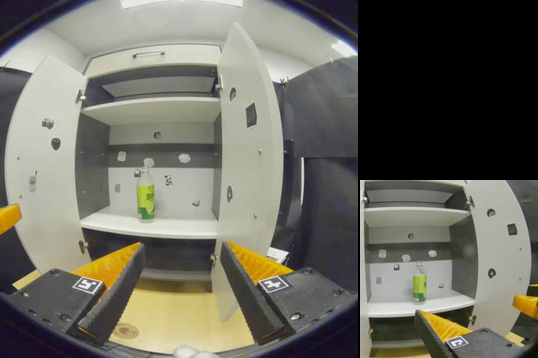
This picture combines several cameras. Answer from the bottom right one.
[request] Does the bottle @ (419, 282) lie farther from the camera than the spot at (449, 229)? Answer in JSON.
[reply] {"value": false}
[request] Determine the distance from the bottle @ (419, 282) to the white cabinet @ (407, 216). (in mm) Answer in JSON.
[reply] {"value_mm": 324}
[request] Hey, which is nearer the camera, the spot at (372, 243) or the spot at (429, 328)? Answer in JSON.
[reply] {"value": "spot at (429, 328)"}
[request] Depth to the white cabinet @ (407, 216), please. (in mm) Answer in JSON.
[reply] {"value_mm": 486}
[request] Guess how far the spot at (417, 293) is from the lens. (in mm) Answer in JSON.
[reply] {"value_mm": 515}
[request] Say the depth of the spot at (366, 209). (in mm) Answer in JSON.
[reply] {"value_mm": 336}
